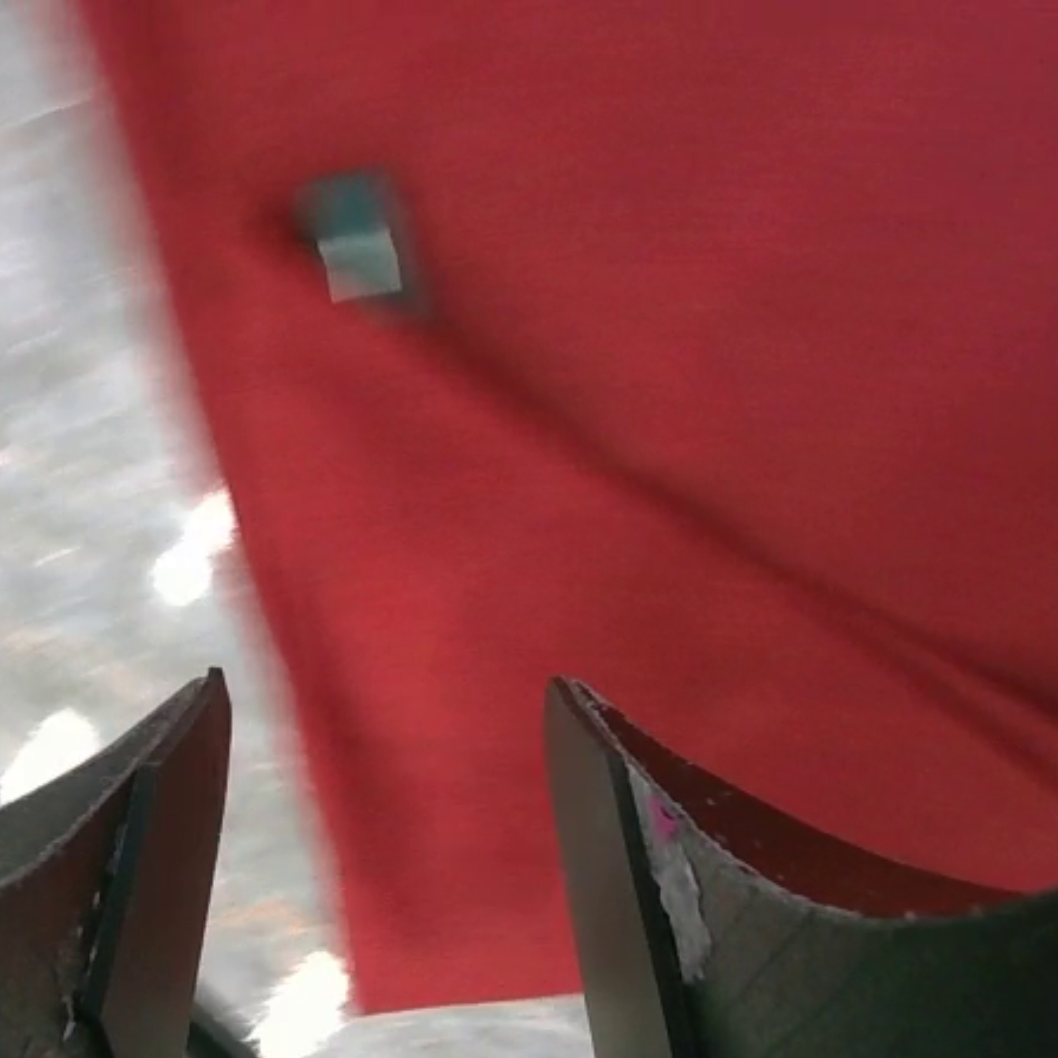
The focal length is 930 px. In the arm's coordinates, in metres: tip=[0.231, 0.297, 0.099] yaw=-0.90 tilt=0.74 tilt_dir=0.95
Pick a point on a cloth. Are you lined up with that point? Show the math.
Cloth: at (758, 436)
Spot straight below the gripper: (469, 605)
Offset right in the picture: about 0.064 m
Offset up in the picture: about 0.040 m
Picture right, in the arm's axes = (cos(yaw), sin(yaw)) = (cos(-0.90), sin(-0.90)) = (0.622, -0.783)
Picture up, in the arm's axes = (-sin(yaw), cos(yaw)) = (0.783, 0.622)
Move = offset right * picture right + offset up * picture up = 0.064 * (0.622, -0.783) + 0.040 * (0.783, 0.622) = (0.071, -0.025) m
Target = tip + move = (0.231, 0.297) + (0.071, -0.025) = (0.302, 0.272) m
Length of the move = sqrt(0.071^2 + (-0.025)^2) = 0.075 m
Lined up (within 0.02 m)? 0.075 >= 0.02, so no
